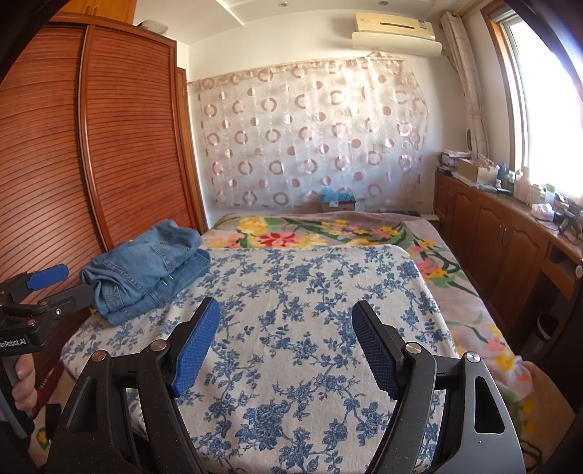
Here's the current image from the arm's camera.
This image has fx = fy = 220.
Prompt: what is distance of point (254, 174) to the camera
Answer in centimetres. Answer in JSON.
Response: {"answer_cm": 214.2}

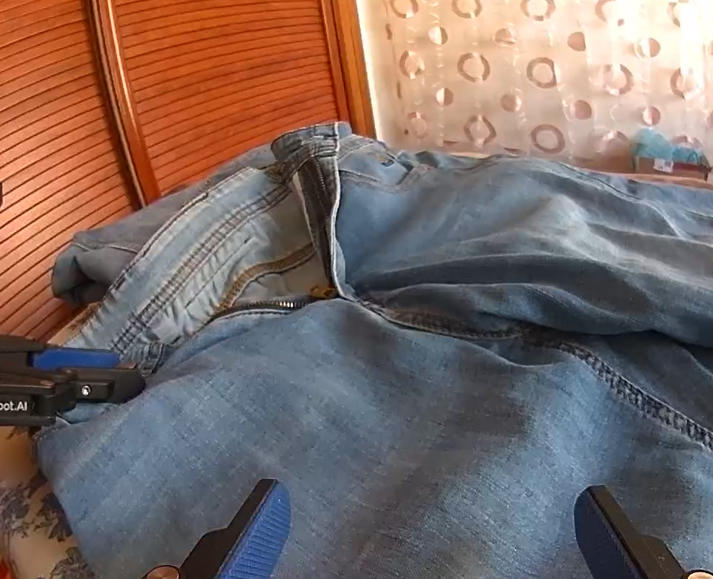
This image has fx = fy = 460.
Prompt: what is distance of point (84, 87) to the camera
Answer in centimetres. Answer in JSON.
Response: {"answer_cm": 71.8}

